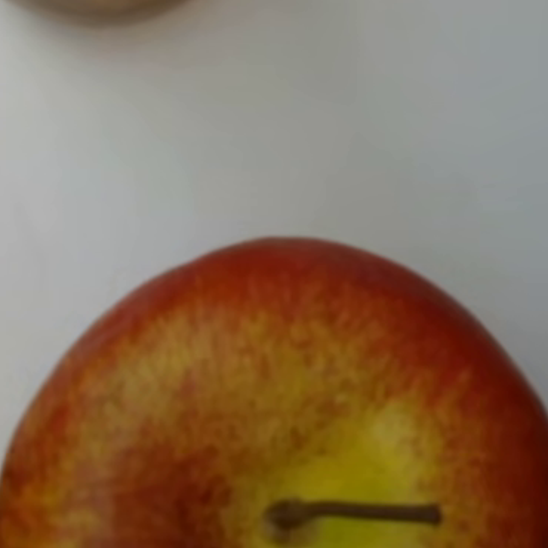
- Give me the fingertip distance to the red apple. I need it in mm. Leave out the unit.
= 19
